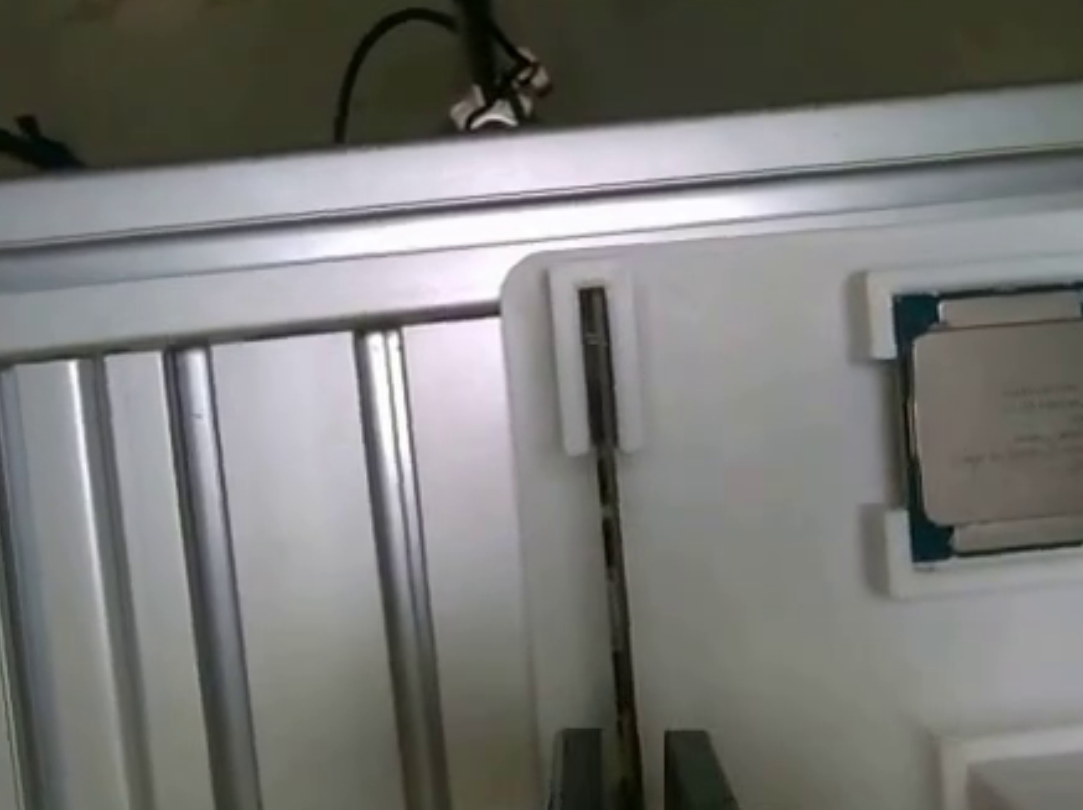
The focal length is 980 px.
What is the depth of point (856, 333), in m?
0.197
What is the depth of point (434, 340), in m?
0.205
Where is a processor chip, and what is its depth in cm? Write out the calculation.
Position in the image: (1014, 372)
Opposite edges: (1005, 288), (1025, 549)
Size in pixels = sqrt((1025 - 1005)**2 + (549 - 288)**2) = 262 px
True size ~ 5.2 cm
Depth = focal length * true size / size in pixels = 980 * 5.2 / 262 = 19.5 cm
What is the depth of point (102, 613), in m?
0.205
